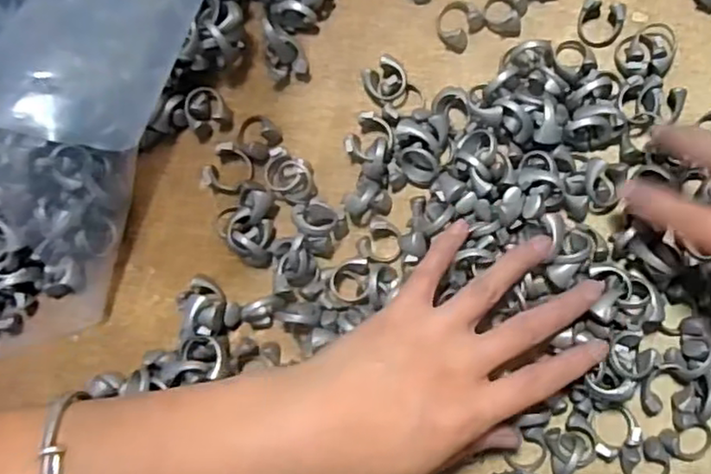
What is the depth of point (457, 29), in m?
0.339
